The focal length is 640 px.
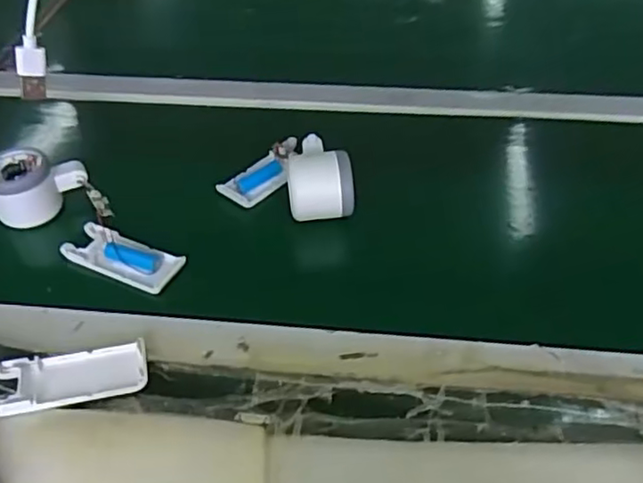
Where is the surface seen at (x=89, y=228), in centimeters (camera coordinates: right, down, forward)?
(-20.4, -1.1, 56.3)

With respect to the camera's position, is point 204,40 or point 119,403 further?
point 204,40

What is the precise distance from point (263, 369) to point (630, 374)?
0.261m

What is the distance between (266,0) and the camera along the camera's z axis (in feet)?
3.196

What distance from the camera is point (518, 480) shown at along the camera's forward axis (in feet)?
1.330

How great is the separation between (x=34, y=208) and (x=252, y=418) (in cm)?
29.8

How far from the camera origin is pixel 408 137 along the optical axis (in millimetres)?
915

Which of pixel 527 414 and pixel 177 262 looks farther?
pixel 177 262

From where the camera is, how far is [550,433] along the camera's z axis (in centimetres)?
42.4

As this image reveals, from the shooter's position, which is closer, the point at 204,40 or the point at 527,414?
the point at 527,414

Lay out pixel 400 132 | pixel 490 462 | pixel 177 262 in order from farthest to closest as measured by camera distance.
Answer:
1. pixel 400 132
2. pixel 177 262
3. pixel 490 462

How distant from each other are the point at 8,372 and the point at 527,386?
36.0 cm

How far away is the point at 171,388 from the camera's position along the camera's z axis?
0.454 m

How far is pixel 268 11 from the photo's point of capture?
0.977 m

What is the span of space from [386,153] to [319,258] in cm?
36.2

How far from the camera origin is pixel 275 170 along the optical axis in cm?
61.8

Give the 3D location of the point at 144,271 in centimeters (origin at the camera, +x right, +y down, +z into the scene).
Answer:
(-14.6, 2.5, 53.0)

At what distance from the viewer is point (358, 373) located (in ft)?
1.509

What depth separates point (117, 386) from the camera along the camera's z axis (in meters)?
0.444

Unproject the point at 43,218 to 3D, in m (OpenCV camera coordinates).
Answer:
(-0.254, -0.021, 0.585)

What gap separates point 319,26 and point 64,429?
0.725m

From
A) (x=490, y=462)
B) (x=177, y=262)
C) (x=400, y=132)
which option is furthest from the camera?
(x=400, y=132)

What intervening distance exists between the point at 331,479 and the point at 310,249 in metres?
0.242
